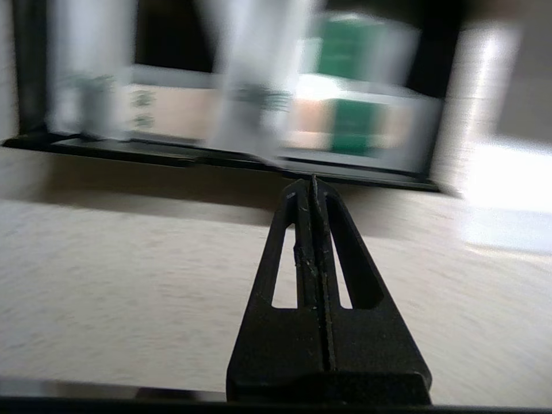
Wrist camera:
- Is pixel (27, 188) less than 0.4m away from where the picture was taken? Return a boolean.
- True
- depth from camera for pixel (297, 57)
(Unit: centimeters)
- 17.6cm
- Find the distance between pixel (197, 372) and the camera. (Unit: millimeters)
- 264mm
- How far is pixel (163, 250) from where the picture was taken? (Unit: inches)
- 9.5in
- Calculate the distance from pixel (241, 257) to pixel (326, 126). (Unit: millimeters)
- 101mm
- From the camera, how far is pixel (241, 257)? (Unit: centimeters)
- 24.5cm
